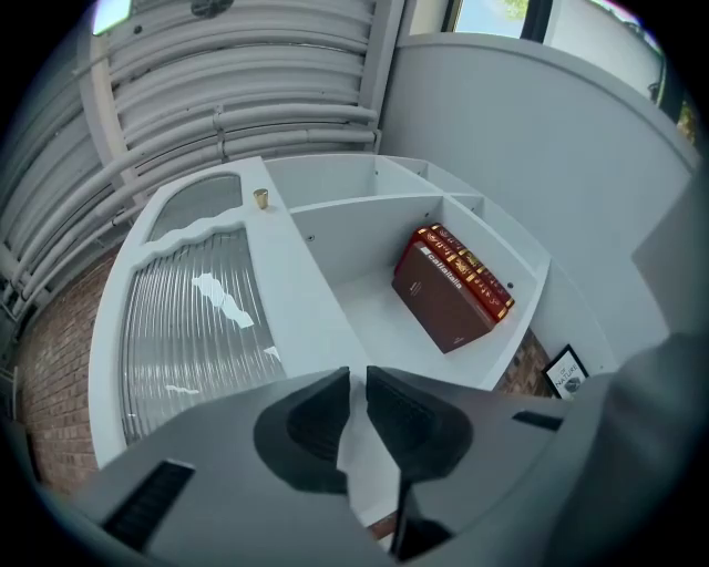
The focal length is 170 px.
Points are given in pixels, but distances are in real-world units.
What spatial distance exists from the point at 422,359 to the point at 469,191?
639 millimetres

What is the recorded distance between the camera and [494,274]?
329 mm

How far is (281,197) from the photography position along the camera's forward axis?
0.471 metres

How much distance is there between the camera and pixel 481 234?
33.0cm

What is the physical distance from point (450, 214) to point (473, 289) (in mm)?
210

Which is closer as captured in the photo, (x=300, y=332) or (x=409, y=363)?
(x=300, y=332)

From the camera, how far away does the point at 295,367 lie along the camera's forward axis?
11.1 cm

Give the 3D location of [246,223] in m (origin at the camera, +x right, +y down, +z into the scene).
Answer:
(-0.124, -0.069, 0.164)

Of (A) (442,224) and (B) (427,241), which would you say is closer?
(B) (427,241)

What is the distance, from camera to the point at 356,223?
12.20 inches

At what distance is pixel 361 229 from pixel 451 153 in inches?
37.41

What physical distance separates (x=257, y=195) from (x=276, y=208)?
0.029 m

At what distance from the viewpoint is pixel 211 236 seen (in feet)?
0.591

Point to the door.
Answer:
[188,322]

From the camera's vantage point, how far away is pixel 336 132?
0.849 m

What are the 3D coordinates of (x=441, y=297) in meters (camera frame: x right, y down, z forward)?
(0.188, 0.030, 0.340)

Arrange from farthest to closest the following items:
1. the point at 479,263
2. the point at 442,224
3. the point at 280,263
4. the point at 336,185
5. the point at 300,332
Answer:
1. the point at 336,185
2. the point at 442,224
3. the point at 479,263
4. the point at 280,263
5. the point at 300,332

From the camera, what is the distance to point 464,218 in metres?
0.352
